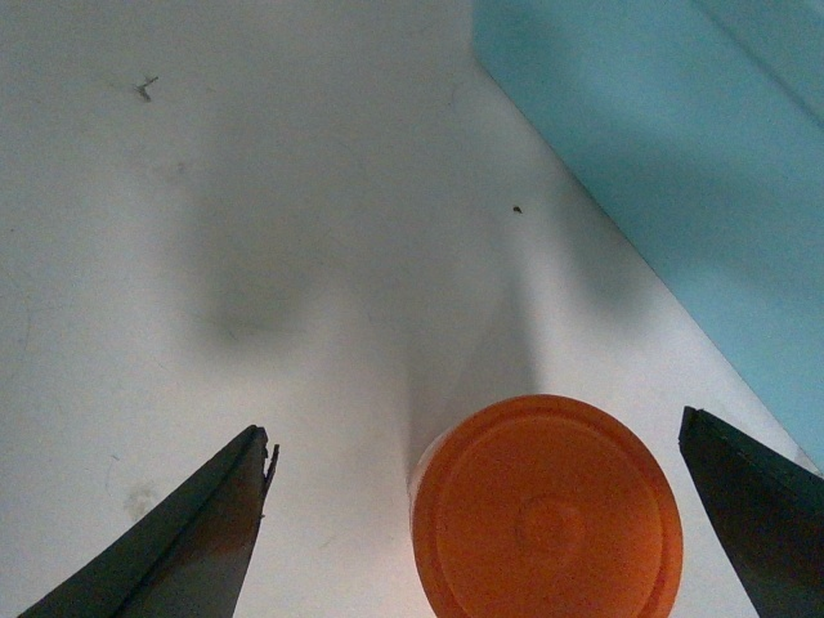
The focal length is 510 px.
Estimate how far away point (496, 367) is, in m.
0.165
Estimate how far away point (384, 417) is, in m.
0.158
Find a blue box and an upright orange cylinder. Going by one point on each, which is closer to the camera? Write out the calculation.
Blue box: at (645, 129), depth ≈ 13.8 cm
Upright orange cylinder: at (547, 509), depth ≈ 8.5 cm
Compare the depths: 8.5 < 13.8
Answer: upright orange cylinder
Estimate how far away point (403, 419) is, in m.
0.158
